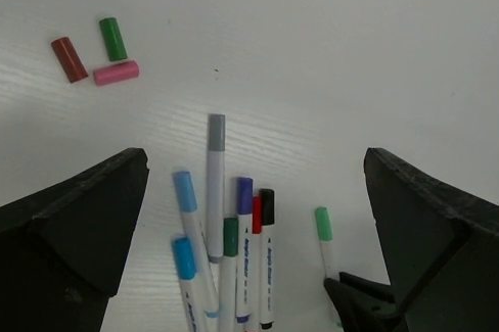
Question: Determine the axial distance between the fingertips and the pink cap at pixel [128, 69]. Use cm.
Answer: roughly 12.4cm

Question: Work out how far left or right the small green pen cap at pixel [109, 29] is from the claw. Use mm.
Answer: left 108mm

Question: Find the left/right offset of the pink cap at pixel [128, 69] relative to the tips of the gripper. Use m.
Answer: left 0.097m

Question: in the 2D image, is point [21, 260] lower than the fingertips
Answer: yes

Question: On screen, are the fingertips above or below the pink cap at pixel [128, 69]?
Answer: below

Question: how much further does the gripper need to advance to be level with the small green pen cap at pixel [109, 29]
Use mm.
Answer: roughly 142mm

